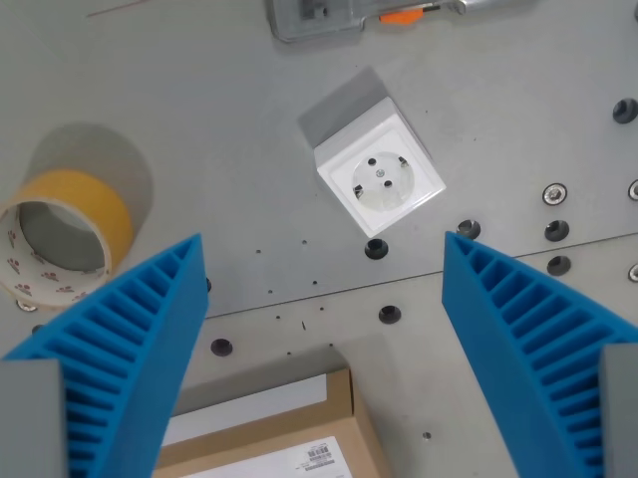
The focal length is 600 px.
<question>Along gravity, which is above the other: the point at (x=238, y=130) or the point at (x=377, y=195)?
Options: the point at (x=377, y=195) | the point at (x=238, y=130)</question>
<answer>the point at (x=377, y=195)</answer>
